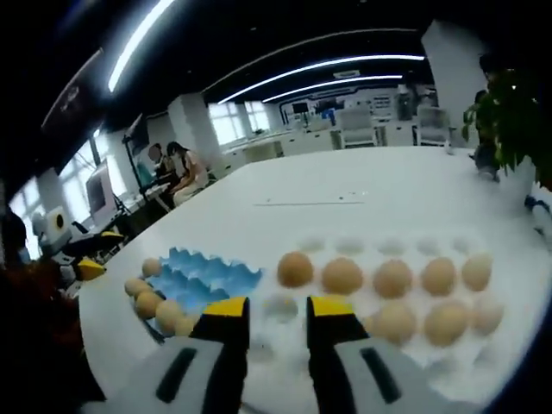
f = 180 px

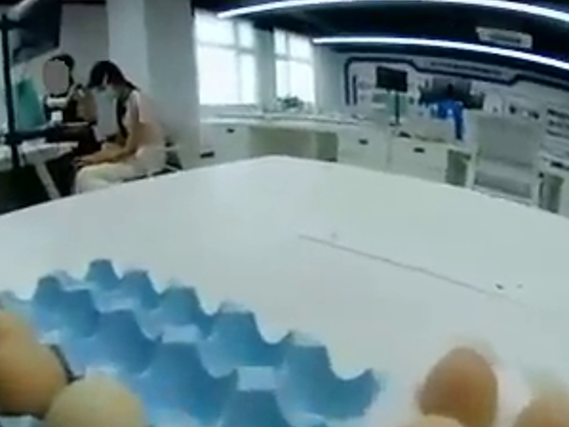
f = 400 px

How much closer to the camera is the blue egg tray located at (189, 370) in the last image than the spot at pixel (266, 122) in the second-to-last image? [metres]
5.929 meters
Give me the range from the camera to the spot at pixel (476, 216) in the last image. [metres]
0.656 meters
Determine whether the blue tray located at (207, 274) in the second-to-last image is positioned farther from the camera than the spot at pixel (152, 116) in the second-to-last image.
no
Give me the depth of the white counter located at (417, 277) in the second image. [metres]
0.373 meters
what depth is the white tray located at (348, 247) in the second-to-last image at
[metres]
0.215 meters
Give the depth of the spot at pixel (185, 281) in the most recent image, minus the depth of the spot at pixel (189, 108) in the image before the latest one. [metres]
-3.004 meters
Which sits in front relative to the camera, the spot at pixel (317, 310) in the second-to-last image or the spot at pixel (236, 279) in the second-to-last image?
the spot at pixel (317, 310) in the second-to-last image
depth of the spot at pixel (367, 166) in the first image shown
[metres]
0.537 meters
